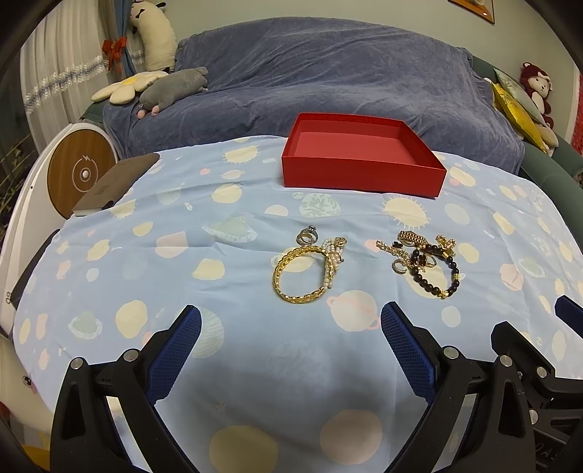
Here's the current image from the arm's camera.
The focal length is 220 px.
Quick one: depth of point <328, 82>? A rough figure will do. Answer: 91cm
Would you say point <213, 109> or point <412, 415> is farther from the camera? Answer: point <213, 109>
Q: distance between point <476, 325> and point <213, 109>? A rough figure will do. Answer: 104cm
Calculate the distance from point <104, 205> to point <412, 415>. A rough figure will do. Answer: 53cm
